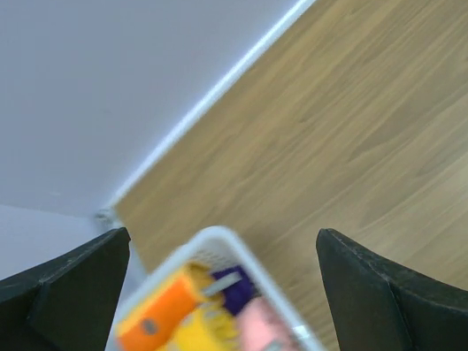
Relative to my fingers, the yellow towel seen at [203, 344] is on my left.
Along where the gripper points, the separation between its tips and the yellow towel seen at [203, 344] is 1.1 inches.
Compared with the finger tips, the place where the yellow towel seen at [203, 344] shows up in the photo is lower.
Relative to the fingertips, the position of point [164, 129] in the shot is higher.
